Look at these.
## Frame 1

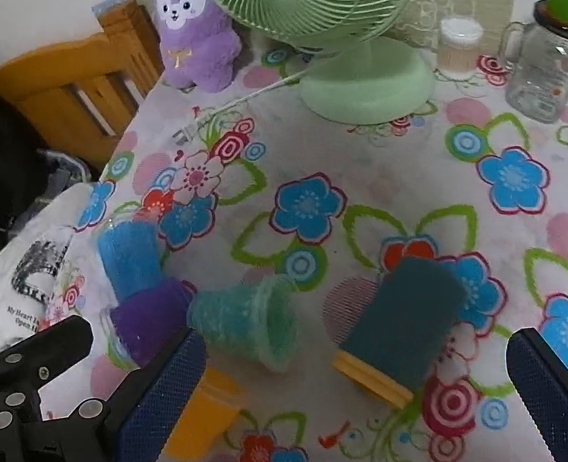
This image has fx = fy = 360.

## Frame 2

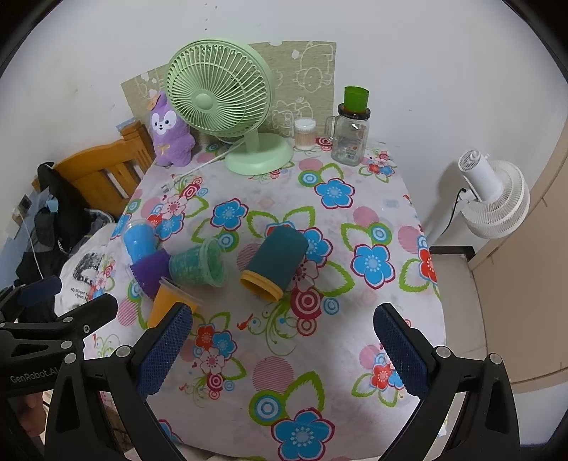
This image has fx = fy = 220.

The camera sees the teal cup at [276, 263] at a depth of 30.4 centimetres.
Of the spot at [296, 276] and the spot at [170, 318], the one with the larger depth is the spot at [296, 276].
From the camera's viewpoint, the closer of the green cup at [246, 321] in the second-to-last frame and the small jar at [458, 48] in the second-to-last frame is the green cup.
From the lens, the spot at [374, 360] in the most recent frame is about 26.4 centimetres away.
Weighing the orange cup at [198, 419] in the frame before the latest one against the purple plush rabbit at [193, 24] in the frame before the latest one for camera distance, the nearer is the orange cup.
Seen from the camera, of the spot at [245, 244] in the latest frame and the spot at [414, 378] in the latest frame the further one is the spot at [245, 244] in the latest frame.
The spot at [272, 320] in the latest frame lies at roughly 31.1 centimetres from the camera.
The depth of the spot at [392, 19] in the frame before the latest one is 25.6 centimetres.
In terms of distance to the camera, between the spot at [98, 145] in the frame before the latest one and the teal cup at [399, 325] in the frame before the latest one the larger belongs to the spot at [98, 145] in the frame before the latest one.
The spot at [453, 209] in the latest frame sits 54.6 centimetres from the camera.
